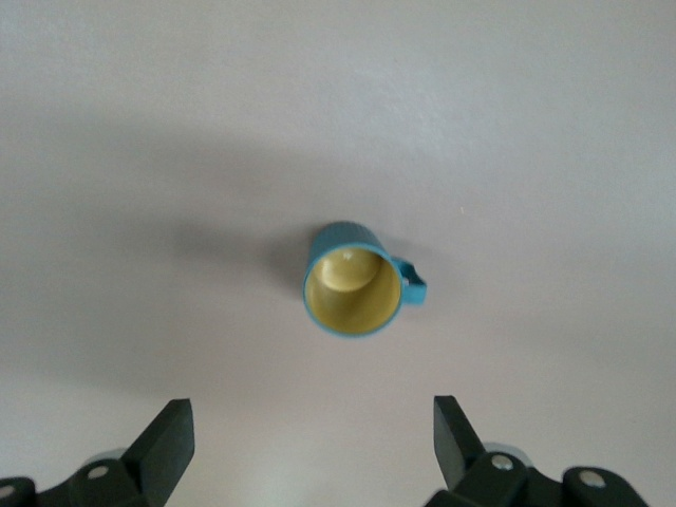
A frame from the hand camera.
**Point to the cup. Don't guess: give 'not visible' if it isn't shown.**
[354, 280]

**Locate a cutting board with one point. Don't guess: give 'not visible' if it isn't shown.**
not visible

